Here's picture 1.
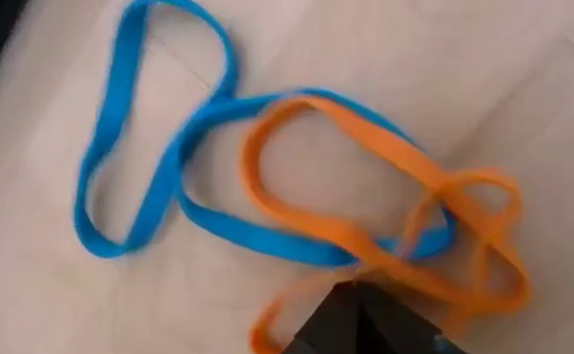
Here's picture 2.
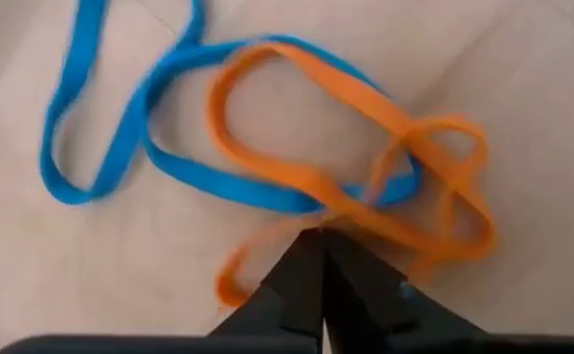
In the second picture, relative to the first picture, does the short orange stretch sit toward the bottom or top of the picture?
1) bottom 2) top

2

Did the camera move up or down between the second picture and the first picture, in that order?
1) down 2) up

2

